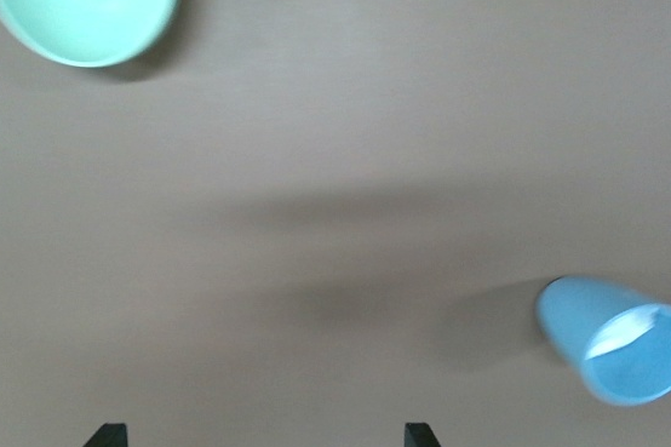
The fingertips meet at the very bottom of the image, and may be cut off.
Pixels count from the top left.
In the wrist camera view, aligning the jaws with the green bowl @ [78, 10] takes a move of 0.162 metres left and 0.237 metres up.
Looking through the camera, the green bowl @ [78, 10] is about 0.366 metres away.
